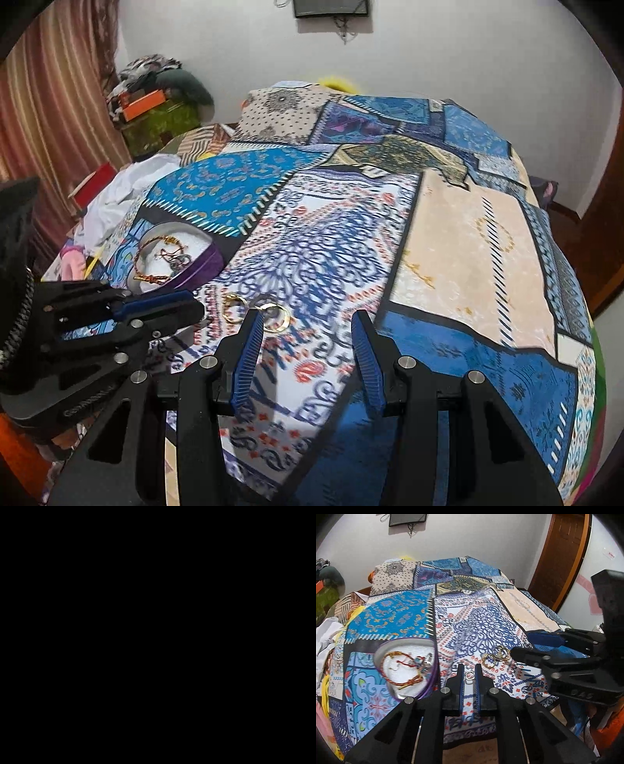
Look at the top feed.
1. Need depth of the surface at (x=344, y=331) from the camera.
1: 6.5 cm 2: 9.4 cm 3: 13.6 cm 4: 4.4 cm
3
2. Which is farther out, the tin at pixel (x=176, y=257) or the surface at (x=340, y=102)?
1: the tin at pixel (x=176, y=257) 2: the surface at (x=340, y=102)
2
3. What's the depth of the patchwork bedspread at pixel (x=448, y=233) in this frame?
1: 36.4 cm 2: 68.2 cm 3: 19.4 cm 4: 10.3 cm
3
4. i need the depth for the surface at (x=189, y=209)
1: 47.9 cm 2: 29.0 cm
2
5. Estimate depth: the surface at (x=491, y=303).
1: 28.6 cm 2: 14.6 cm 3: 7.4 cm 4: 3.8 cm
2
